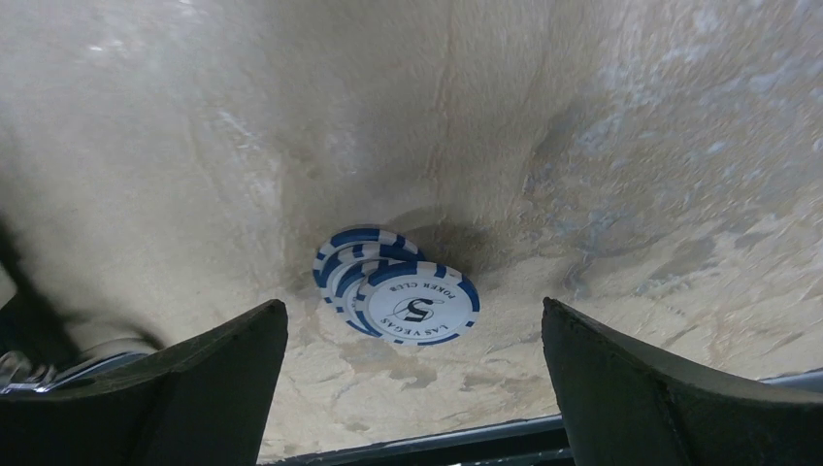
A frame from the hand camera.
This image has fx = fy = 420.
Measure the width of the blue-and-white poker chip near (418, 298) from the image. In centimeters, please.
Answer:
4.0
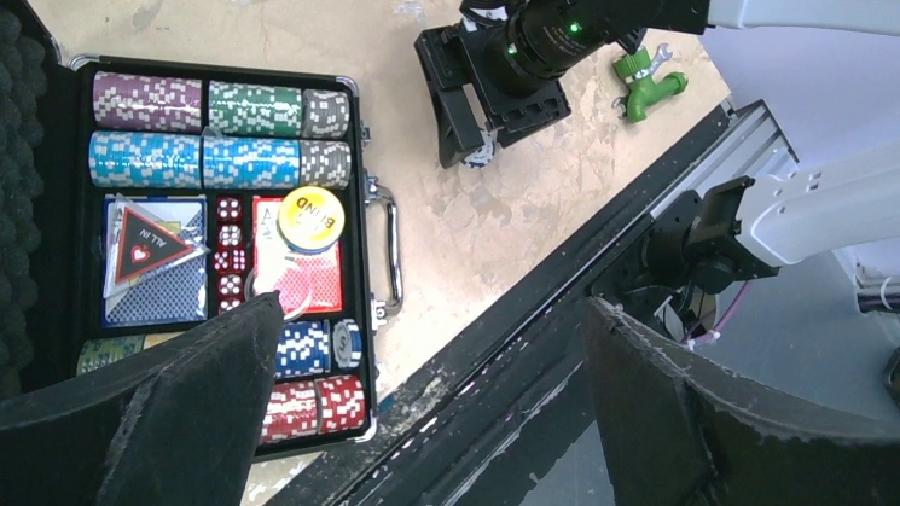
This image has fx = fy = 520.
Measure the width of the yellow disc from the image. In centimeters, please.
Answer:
4.9
